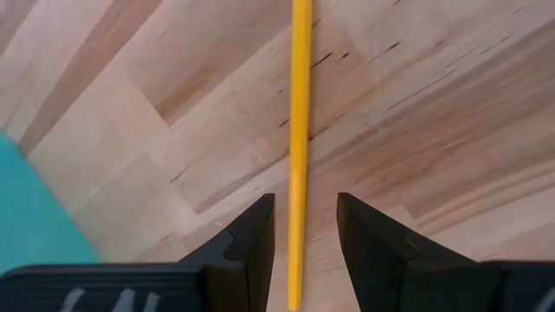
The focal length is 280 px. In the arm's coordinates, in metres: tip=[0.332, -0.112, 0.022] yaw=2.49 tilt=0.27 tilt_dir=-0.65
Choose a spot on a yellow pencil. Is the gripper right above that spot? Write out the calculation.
Yellow pencil: at (300, 130)
Where the gripper would land: (321, 173)
Error right in the picture ≈ -0.011 m
Error up in the picture ≈ 0.022 m
Picture right, in the arm's axes = (cos(yaw), sin(yaw)) = (cos(2.49), sin(2.49)) = (-0.795, 0.606)
Picture up, in the arm's axes = (-sin(yaw), cos(yaw)) = (-0.606, -0.795)
Move = error right × picture right + error up × picture up = -0.011 × (-0.795, 0.606) + 0.022 × (-0.606, -0.795) = (-0.005, -0.024) m
Target = tip + move = (0.332, -0.112) + (-0.005, -0.024) = (0.327, -0.136) m
Distance to move = √((-0.005)² + (-0.024)²) = 0.025 m
Lined up (within 0.02 m)? 0.025 ≥ 0.02, so no
